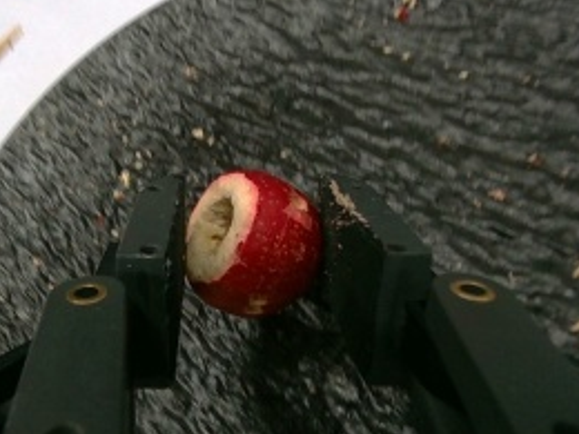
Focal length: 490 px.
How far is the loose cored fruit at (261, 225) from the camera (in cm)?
9.7
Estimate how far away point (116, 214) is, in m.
0.160
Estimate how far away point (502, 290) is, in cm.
6.7
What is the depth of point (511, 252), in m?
0.101
